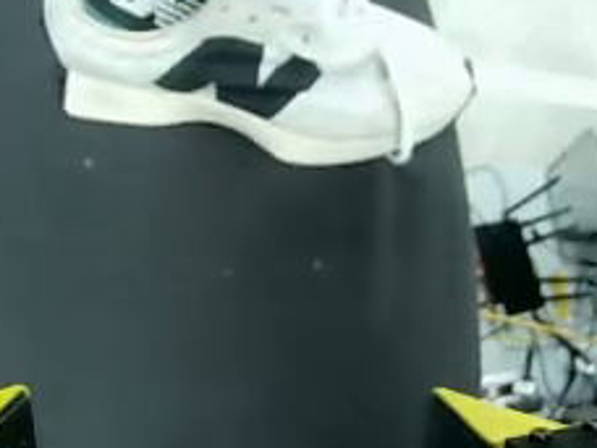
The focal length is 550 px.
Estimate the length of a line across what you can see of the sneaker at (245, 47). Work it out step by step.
Actual span: about 22.7 cm
Opposite edges: (66, 85), (397, 15)
Apparent span = sqrt((397 - 66)^2 + (85 - 15)^2) = 338 px
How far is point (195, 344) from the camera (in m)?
0.316
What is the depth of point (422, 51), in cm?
34.6
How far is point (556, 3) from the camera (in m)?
1.573
